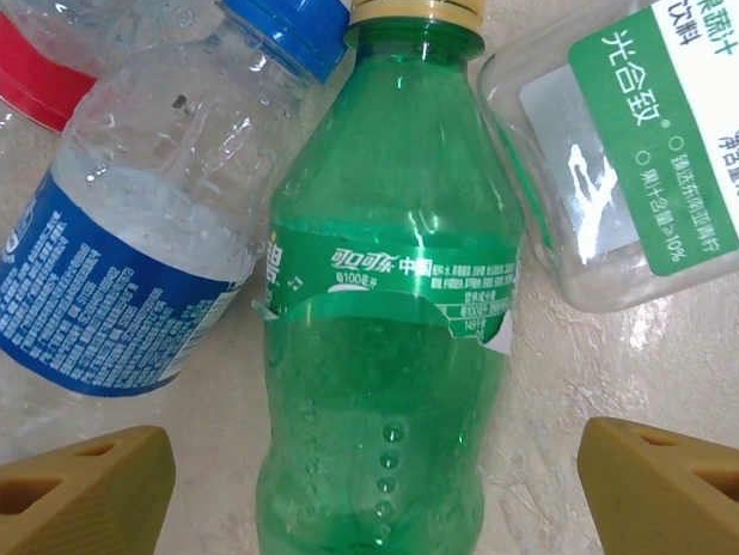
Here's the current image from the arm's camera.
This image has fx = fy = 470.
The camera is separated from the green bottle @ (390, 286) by 89 mm.
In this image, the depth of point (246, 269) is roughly 128 mm.
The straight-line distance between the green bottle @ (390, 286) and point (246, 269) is 55 mm.
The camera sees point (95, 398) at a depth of 118 mm.
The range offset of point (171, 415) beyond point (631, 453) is 98 mm.
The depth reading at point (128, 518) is 80 mm.
